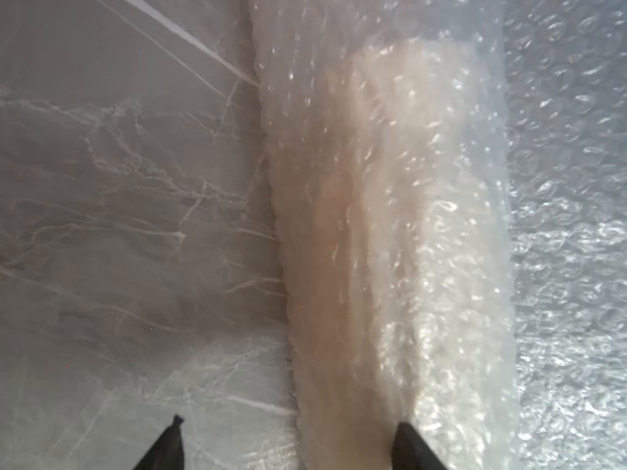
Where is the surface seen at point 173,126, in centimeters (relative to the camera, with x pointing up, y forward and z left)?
(4.1, 14.4, 5.7)

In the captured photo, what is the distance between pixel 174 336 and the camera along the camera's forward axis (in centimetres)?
14.4

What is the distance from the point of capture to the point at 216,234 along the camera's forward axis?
0.146 m

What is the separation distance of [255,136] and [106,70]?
63 mm

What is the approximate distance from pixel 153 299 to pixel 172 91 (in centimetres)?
7.9

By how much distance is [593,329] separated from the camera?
168 millimetres

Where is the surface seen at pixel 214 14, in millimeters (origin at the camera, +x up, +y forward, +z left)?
(84, 146, 41)

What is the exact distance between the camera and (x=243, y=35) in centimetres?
14.8

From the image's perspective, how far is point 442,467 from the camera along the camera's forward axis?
7.9 cm

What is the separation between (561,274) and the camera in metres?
0.166

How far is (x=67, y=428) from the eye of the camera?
0.453 feet

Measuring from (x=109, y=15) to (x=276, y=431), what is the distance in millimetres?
172

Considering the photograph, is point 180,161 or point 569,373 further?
point 569,373

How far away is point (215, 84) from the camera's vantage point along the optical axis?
0.480 ft

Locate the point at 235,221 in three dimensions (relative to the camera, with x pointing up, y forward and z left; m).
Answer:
(0.005, 0.147, 0.033)

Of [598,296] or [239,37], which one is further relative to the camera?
[598,296]

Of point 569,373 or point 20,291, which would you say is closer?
point 20,291

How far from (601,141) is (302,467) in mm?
186

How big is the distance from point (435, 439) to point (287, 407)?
6.9 cm

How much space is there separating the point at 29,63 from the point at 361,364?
16.1cm

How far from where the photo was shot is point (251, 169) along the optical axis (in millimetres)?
149
